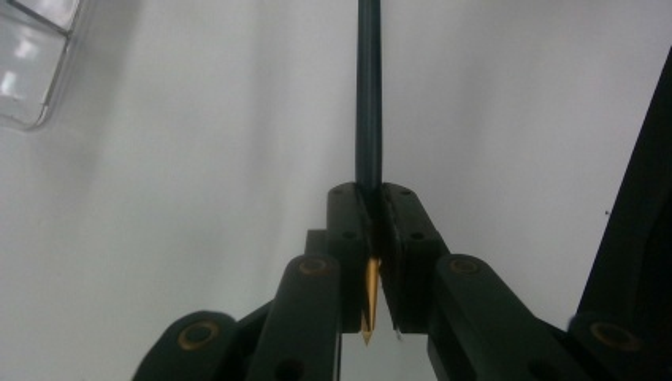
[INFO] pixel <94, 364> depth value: 15.0 cm
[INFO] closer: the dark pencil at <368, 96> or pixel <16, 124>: the dark pencil at <368, 96>
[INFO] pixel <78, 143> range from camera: 14.5 cm
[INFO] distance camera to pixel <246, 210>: 15.6 cm
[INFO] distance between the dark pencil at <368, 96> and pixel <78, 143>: 13.2 cm
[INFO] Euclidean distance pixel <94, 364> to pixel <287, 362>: 15.1 cm
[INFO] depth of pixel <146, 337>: 15.3 cm
